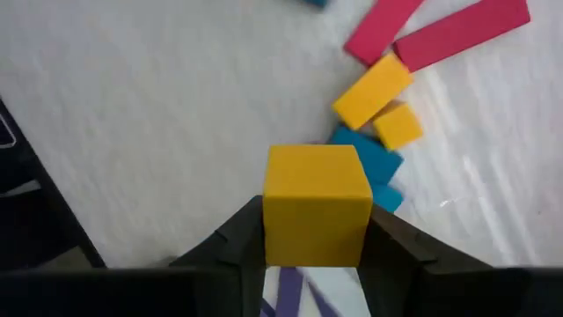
What distance is the yellow block at x=318, y=190 from the camera at?
a) 0.081m b) 0.174m c) 0.037m
a) 0.081m
The blue block at x=382, y=161 — depth?
a) 0.239m b) 0.384m
a) 0.239m
Can the hand, opened 0.052m, get around the yellow block at x=318, y=190?
a) Yes b) No
a) Yes
How far off is the yellow block at x=318, y=190 from the blue block at x=382, y=161?
a) 0.175m b) 0.284m
a) 0.175m
